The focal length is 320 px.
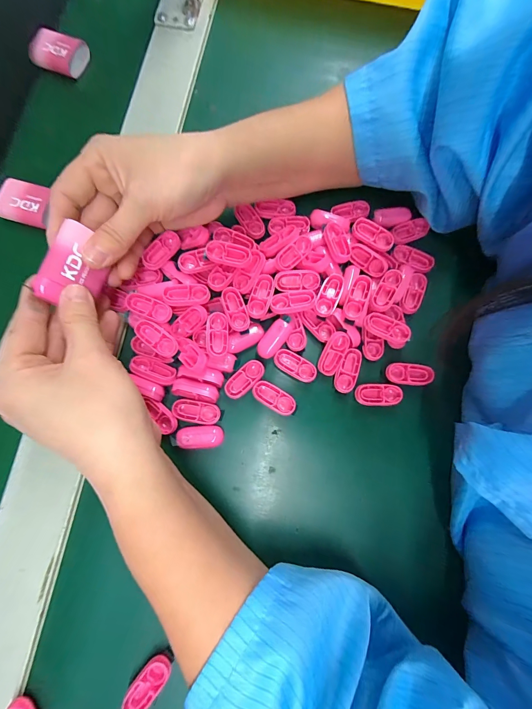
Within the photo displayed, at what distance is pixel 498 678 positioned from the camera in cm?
15.3

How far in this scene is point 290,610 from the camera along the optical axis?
15.8 cm

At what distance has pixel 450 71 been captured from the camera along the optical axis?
18.0cm

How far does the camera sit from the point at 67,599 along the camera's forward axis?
217 millimetres

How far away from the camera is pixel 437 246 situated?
0.269 metres

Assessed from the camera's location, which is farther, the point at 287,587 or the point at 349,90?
the point at 349,90

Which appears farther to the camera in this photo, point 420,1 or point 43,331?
point 420,1

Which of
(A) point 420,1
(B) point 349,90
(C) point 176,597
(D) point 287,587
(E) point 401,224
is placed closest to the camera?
(C) point 176,597

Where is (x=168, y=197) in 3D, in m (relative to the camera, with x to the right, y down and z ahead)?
(-0.060, -0.096, 0.193)

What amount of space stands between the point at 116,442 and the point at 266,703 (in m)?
0.134

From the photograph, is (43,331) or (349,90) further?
(349,90)

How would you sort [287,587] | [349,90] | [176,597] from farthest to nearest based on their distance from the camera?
[349,90] > [287,587] > [176,597]

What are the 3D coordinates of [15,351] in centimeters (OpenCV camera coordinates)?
(-13.1, -0.2, 16.4)

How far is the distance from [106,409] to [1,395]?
0.050 meters

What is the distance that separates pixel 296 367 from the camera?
0.238 m

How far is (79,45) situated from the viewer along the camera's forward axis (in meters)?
0.286

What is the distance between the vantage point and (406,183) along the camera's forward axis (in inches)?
9.41

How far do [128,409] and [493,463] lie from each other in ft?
0.640

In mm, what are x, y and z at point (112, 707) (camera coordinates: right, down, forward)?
(-102, 235, 209)

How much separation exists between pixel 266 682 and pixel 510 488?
150 millimetres

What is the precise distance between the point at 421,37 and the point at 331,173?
9.1cm

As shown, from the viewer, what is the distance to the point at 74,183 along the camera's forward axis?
0.196 meters

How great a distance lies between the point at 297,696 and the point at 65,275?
242 millimetres
